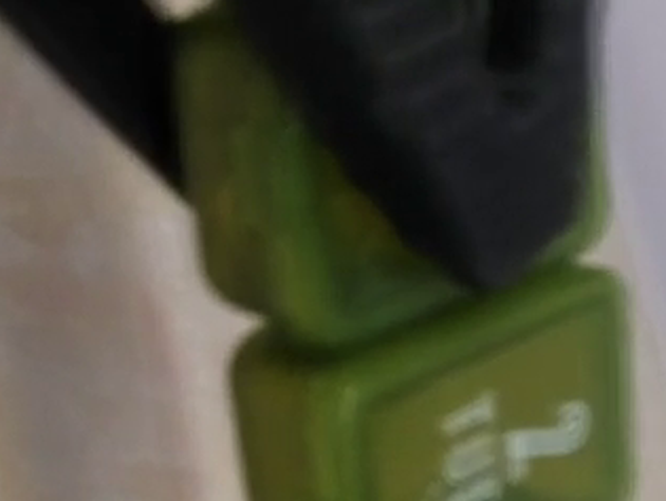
which is nearer, the surface at [525, 172] or the surface at [603, 436]

the surface at [525, 172]

Between the surface at [227, 269] and the surface at [550, 58], how far is it?

0.034 m

Based on this photo, what's the distance between the surface at [77, 434] and the surface at [525, 172]?

0.216 m

Looking at this photo, what's the depth of the surface at [77, 434]?

0.273 m

Need depth of the surface at [233, 280] from the camera.

0.095 m

From where this photo was taken, how far away is the surface at [1, 39]?

0.295 m

How far back from the lens is the surface at [227, 269]?

0.095 m

